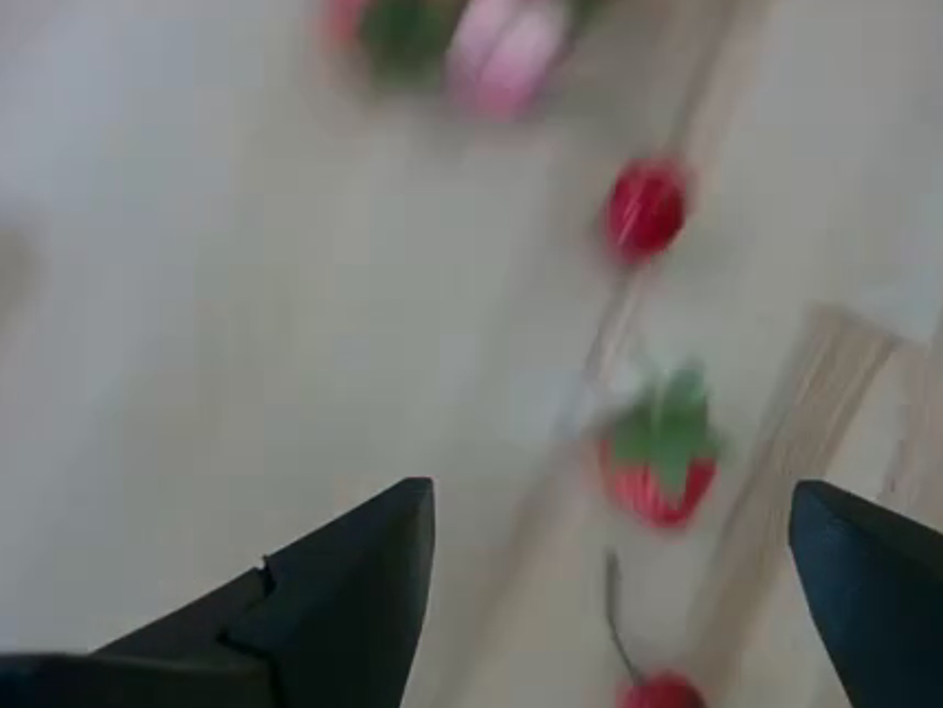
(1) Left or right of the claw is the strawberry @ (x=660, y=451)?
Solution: Should be right.
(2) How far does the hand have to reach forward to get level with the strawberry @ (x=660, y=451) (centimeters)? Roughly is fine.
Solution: Roughly 6 centimeters ahead of the tips.
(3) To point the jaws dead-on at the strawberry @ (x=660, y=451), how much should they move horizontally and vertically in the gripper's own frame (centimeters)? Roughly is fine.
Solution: Go 2 centimeters right and 2 centimeters down.
